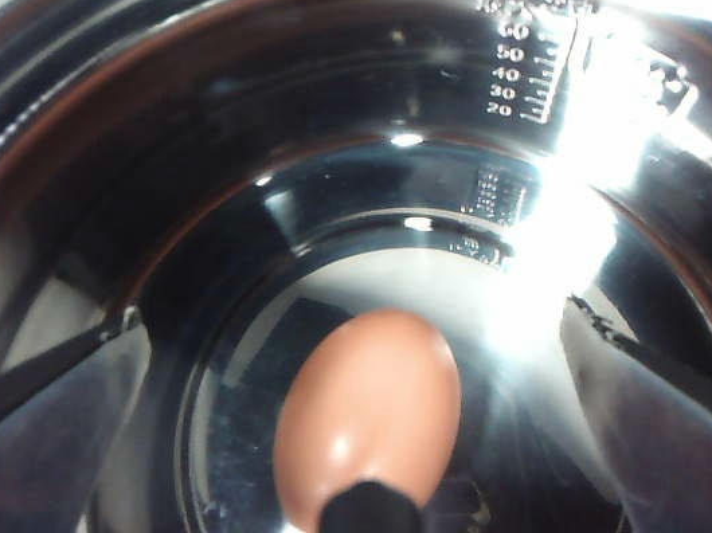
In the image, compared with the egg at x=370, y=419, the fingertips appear higher.
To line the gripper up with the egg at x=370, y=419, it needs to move 0.2 centimetres to the right.
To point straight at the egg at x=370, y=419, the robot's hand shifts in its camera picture down.
